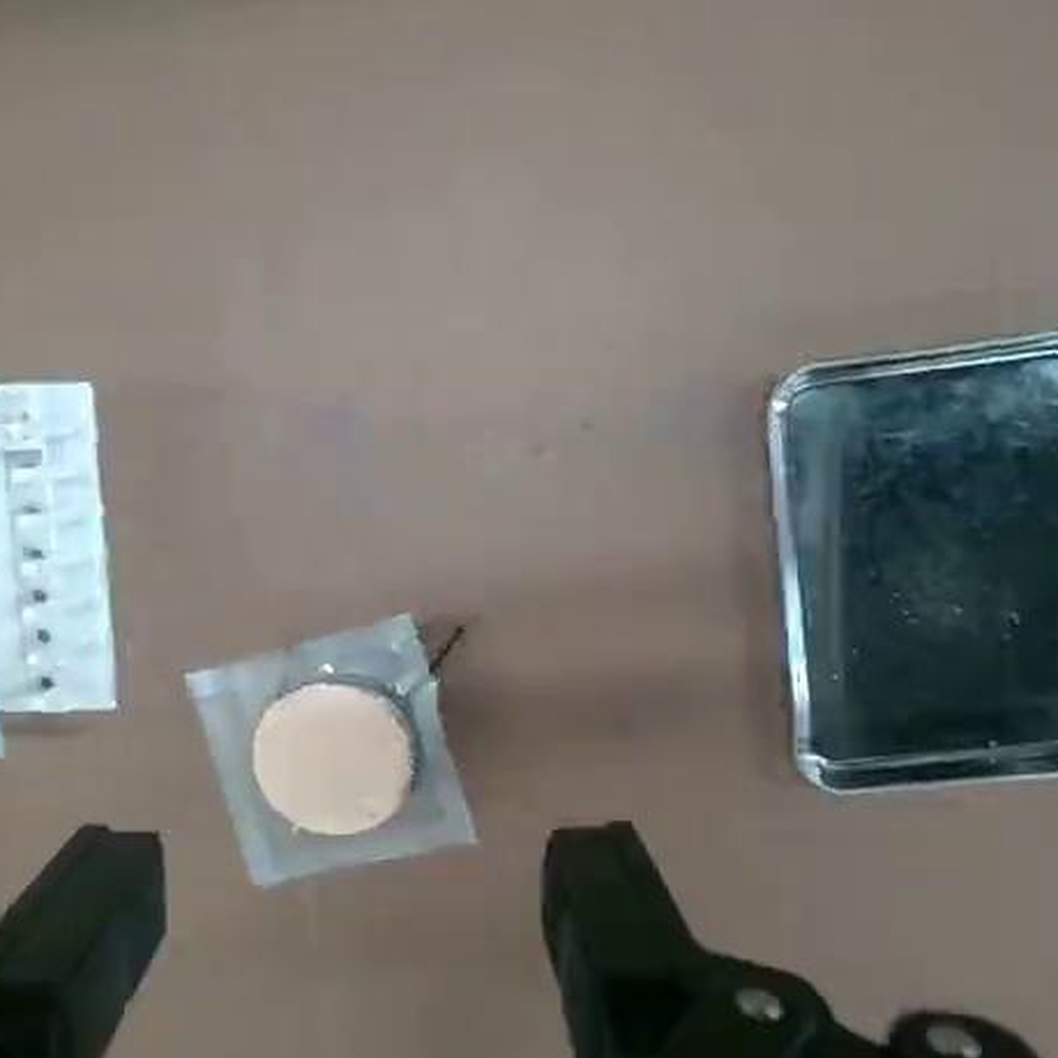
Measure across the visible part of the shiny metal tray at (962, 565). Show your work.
True size ≈ 26.7 cm
Edge pixels: (952, 346), (986, 782)
Size in the image = √((986 - 952)² + (782 - 346)²) = 437 px
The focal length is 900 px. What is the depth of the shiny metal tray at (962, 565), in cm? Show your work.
Depth = focal length × true size / size in the image = 900 × 26.7 / 437 = 55.0 cm
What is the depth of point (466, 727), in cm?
58.7
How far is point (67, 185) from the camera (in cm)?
57.0
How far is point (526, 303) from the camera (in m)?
0.548
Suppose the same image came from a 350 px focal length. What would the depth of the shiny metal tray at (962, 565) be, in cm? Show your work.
Depth = focal length × true size / size in the image = 350 × 26.7 / 437 = 21.4 cm
